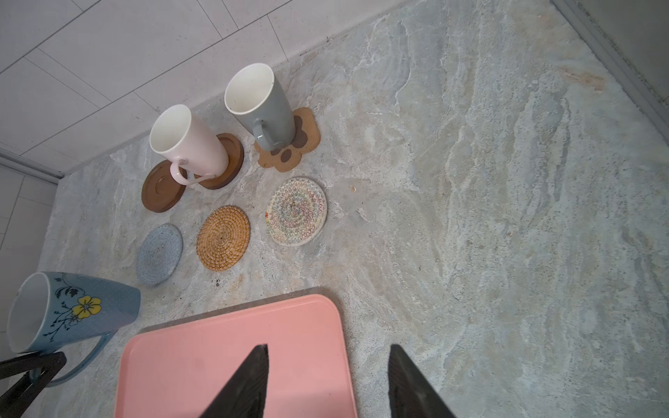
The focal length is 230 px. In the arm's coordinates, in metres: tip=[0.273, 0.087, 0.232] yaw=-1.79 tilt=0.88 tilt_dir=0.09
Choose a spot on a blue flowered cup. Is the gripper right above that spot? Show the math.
Blue flowered cup: at (72, 311)
Going straight down, the gripper lands at: (381, 331)
Offset right in the image ≈ -0.329 m
Offset up in the image ≈ 0.025 m
Image right, in the arm's axes = (cos(yaw), sin(yaw)) = (cos(-1.79), sin(-1.79)) = (-0.217, -0.976)
Image up, in the arm's axes = (-sin(yaw), cos(yaw)) = (0.976, -0.217)
Move = offset right × image right + offset up × image up = -0.329 × (-0.217, -0.976) + 0.025 × (0.976, -0.217) = (0.096, 0.316) m
New position = tip + move = (0.273, 0.087) + (0.096, 0.316) = (0.369, 0.403) m
Length of the move = √(0.096² + 0.316²) = 0.330 m
Lined up (within 0.02 m)? 0.330 ≥ 0.02, so no
